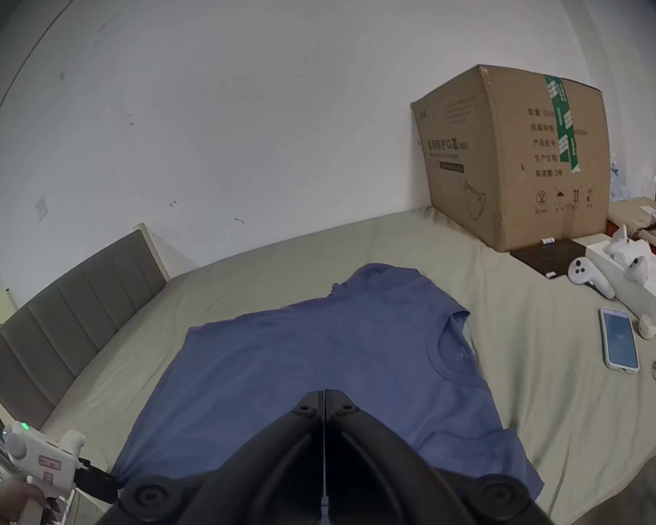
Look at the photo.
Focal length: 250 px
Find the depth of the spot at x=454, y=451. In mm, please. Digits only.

205

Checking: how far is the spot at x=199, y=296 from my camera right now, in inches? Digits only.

34.1

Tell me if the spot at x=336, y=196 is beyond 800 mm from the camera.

yes

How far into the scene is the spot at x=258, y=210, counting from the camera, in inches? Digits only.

46.6

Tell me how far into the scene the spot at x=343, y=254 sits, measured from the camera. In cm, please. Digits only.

83.8

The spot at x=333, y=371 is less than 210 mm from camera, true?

no

